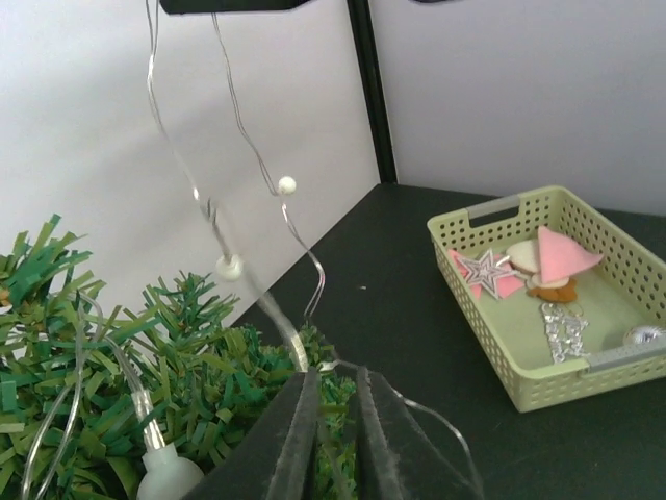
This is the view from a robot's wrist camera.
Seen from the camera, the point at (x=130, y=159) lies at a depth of 49.2 centimetres.
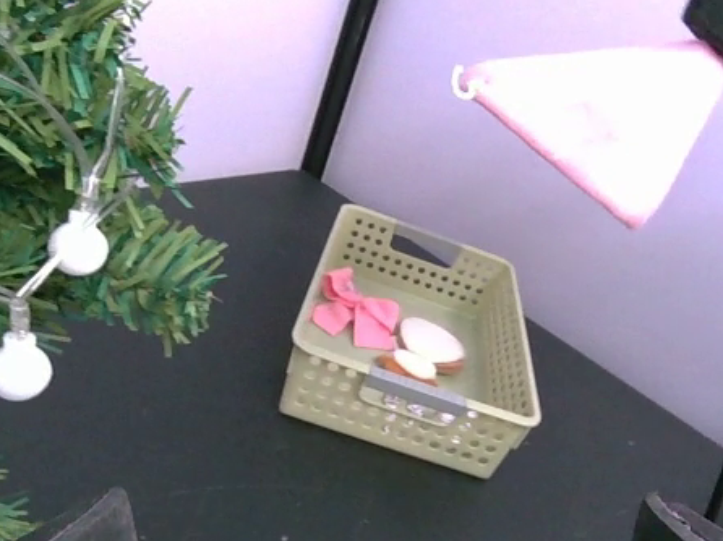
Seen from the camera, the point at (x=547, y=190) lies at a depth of 83.7 centimetres.
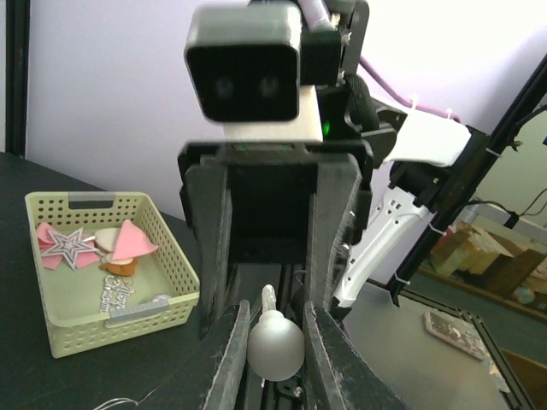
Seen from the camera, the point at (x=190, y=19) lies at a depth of 67.6 centimetres.
